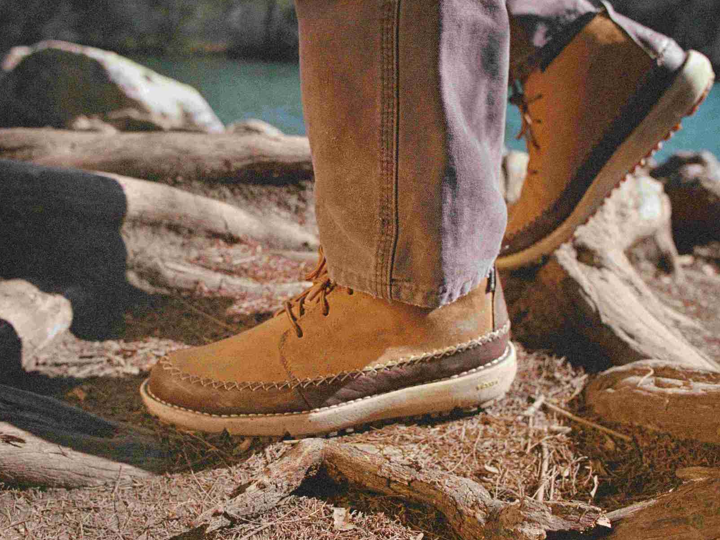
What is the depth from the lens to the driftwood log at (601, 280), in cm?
125.8
